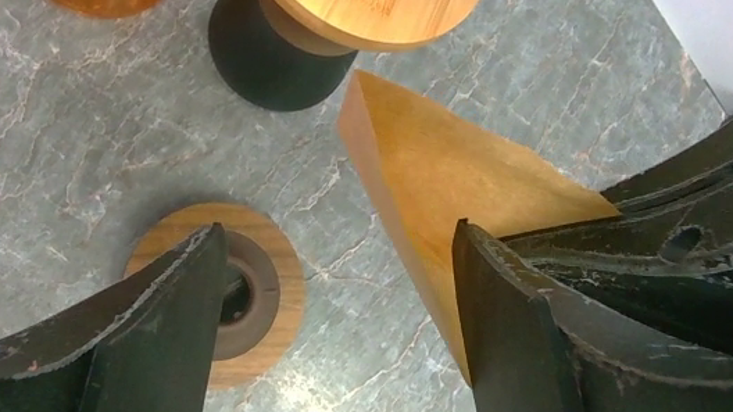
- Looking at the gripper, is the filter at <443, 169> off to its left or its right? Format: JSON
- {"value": "right"}
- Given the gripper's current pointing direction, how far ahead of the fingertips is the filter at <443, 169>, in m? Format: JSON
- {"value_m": 0.013}
